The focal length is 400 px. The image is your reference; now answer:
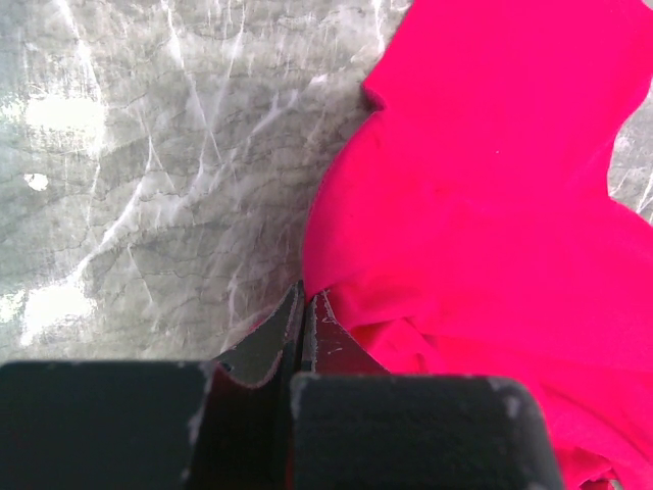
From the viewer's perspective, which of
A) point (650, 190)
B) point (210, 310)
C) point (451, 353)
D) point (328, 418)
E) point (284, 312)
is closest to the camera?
point (328, 418)

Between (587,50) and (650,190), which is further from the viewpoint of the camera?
(650,190)

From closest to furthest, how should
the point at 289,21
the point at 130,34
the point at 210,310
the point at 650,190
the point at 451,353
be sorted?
the point at 130,34 < the point at 289,21 < the point at 210,310 < the point at 451,353 < the point at 650,190

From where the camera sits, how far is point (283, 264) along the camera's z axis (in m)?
0.195

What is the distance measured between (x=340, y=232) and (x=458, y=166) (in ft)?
0.262

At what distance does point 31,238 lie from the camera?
0.495ft

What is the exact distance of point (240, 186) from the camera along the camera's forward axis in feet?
0.580

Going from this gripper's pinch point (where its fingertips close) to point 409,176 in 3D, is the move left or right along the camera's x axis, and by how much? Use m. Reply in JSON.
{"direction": "right", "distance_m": 0.047}

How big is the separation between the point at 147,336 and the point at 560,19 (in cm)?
26.4

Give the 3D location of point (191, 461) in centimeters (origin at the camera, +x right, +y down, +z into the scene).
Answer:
(-1.1, 1.8, 3.3)

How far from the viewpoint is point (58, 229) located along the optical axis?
154 mm

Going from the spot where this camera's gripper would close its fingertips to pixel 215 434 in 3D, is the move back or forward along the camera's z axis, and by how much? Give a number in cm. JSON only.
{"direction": "back", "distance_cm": 10.9}

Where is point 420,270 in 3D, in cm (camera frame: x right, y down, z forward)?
(4.9, 1.1, 20.3)

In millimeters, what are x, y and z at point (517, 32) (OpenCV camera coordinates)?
(99, -111, 204)

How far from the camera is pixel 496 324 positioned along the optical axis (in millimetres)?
224

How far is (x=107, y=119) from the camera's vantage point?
0.151 metres

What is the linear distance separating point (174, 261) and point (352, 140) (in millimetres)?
95

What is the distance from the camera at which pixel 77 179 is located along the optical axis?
15.2 centimetres

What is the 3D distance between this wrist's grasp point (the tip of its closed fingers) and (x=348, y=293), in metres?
0.039

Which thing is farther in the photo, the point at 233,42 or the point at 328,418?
the point at 233,42

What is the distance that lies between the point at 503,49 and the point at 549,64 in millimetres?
33

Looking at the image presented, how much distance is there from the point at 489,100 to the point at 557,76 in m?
0.049

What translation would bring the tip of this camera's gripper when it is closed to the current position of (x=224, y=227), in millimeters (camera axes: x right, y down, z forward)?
(-39, -27, 30)

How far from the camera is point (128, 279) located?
0.553 feet

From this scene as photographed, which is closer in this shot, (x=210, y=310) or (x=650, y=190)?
(x=210, y=310)

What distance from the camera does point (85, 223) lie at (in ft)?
0.514

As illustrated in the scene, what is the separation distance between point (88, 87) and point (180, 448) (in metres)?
0.156
